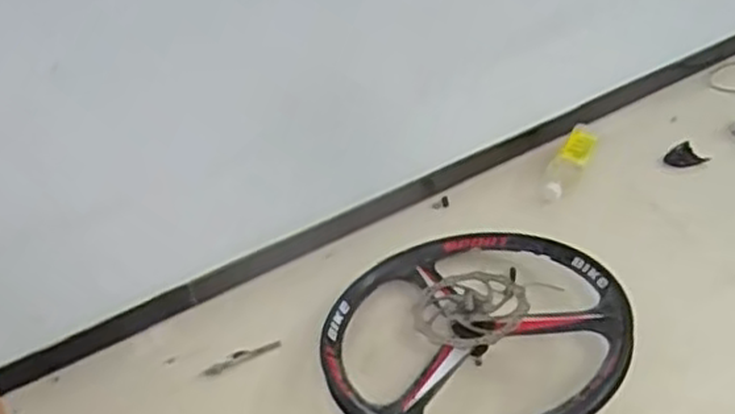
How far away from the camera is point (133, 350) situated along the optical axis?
116.1 cm

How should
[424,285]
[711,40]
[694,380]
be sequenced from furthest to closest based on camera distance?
1. [711,40]
2. [424,285]
3. [694,380]

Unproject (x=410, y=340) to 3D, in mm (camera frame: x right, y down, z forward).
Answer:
(63, 197, 1184)

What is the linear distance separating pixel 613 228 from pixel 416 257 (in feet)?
1.06

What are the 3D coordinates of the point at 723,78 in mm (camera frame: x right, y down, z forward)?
(689, -249, 1540)

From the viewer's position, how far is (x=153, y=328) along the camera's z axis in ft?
3.88

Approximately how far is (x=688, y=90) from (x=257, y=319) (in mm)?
926

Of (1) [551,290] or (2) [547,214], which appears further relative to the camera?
(2) [547,214]

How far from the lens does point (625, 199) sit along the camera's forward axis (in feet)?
4.33

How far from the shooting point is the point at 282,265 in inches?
49.75

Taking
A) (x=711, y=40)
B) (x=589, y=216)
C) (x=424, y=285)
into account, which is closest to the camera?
(x=424, y=285)

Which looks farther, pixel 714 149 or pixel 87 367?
pixel 714 149

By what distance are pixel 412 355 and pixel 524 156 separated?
437 millimetres

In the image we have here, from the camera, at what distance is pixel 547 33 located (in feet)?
4.78

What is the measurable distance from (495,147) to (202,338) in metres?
0.61

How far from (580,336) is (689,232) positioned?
312mm

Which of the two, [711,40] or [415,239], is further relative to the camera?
[711,40]

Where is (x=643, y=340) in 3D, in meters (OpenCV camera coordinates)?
(0.392, 0.190, 1.127)

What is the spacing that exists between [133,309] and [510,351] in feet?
1.79

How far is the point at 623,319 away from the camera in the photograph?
1023 mm

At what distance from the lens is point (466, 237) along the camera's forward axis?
4.168 feet

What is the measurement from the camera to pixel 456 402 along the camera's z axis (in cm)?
113.4

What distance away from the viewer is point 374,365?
1.21 m
